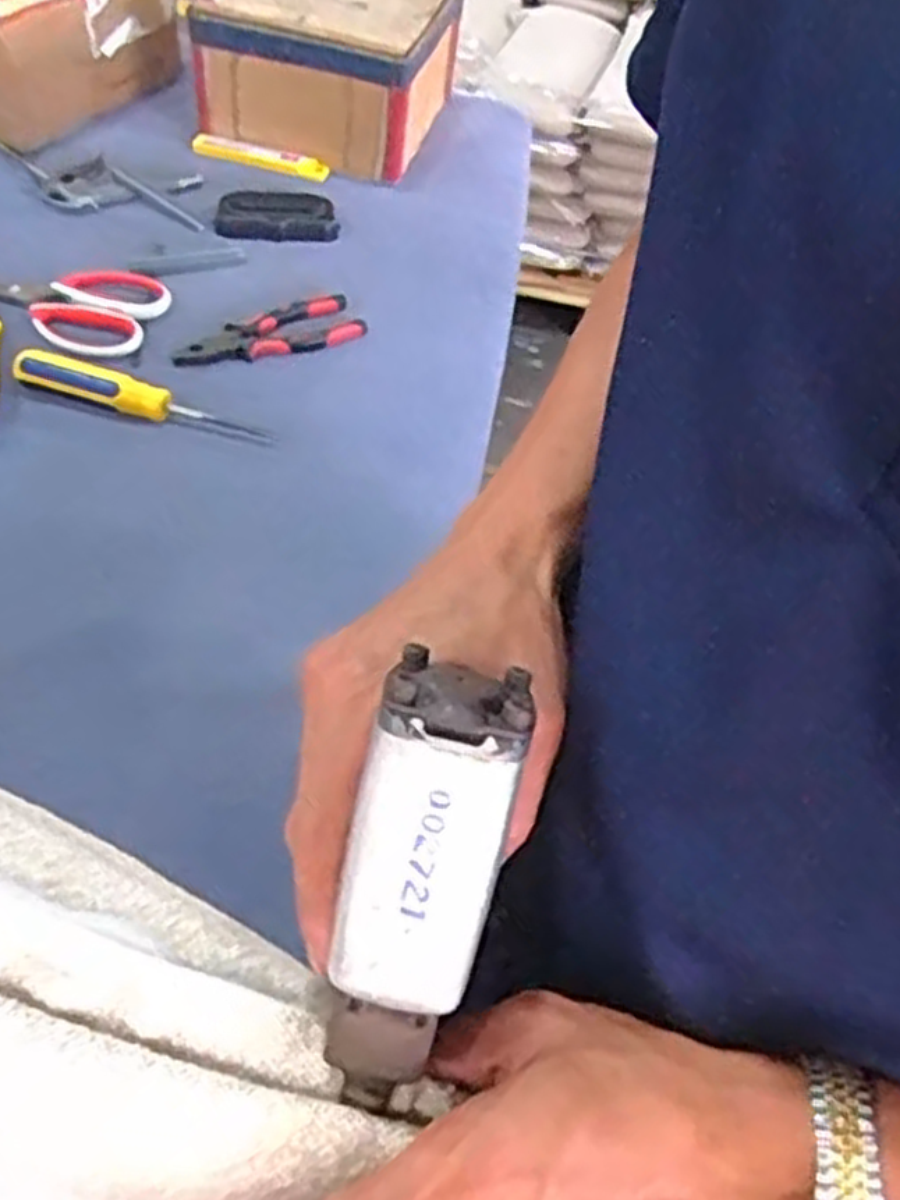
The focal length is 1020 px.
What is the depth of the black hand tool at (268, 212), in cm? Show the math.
Opposite edges: (212, 220), (339, 223)
Physical size across the line of sight: about 11.8 cm
Size in pixels = sqrt((339 - 212)^2 + (223 - 220)^2) = 127 px
Depth = focal length * physical size / size in pixels = 1020 * 11.8 / 127 = 94.8 cm
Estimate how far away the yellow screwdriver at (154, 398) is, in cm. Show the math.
Opposite edges: (13, 361), (272, 438)
Physical size across the line of sight: about 20.2 cm
Size in pixels = sqrt((272 - 13)^2 + (438 - 361)^2) = 270 px
Depth = focal length * physical size / size in pixels = 1020 * 20.2 / 270 = 76.3 cm
